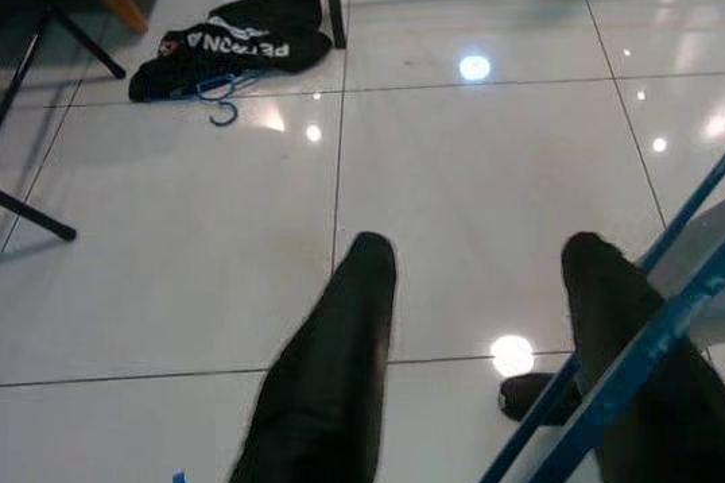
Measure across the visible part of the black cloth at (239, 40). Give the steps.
Actual span ≈ 35.5 cm
Opposite edges: (145, 62), (320, 23)
Span in the image = sqrt((320 - 145)^2 + (62 - 23)^2) = 179 px
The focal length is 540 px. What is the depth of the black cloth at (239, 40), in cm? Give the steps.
Depth = focal length * actual span / span in the image = 540 * 35.5 / 179 = 107.1 cm
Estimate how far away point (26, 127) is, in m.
1.00
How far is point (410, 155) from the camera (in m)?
0.99
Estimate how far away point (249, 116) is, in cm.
103.3
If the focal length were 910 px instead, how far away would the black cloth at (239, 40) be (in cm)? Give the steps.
Depth = focal length * actual span / span in the image = 910 * 35.5 / 179 = 180.5 cm
